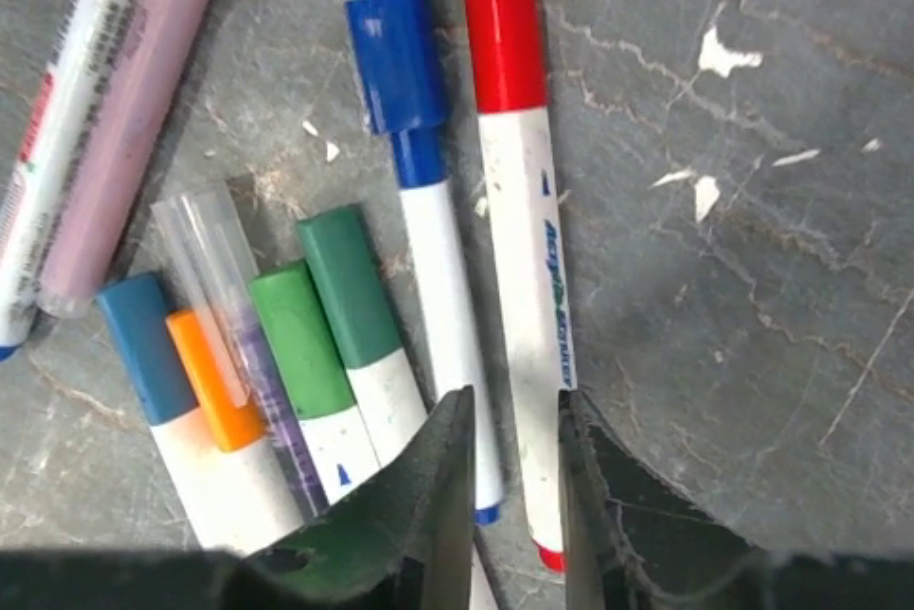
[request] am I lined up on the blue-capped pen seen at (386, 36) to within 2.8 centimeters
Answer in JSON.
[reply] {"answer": false}
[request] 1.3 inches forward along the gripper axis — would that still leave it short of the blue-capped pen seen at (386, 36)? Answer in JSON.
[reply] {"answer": true}
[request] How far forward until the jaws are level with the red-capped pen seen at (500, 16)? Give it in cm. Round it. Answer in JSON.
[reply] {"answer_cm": 4}
